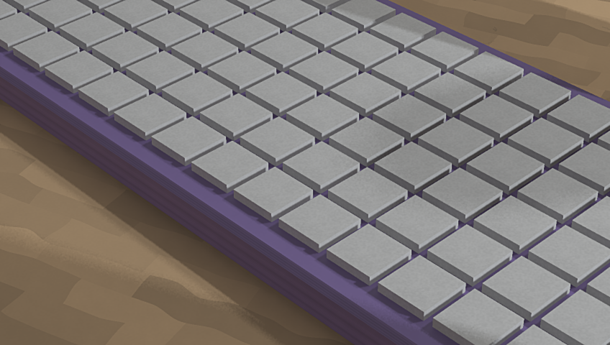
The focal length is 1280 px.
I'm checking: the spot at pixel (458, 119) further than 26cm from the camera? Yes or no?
yes

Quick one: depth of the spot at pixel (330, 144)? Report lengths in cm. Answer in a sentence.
It's 38.7cm away.

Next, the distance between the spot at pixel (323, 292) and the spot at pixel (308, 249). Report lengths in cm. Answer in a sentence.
It comes to 1.7cm.

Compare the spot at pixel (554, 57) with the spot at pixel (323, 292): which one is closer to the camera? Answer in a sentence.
I'd say the spot at pixel (323, 292).

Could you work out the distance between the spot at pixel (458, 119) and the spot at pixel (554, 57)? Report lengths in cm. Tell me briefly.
About 7.5cm apart.

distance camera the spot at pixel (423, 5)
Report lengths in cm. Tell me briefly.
Close to 49.0cm.

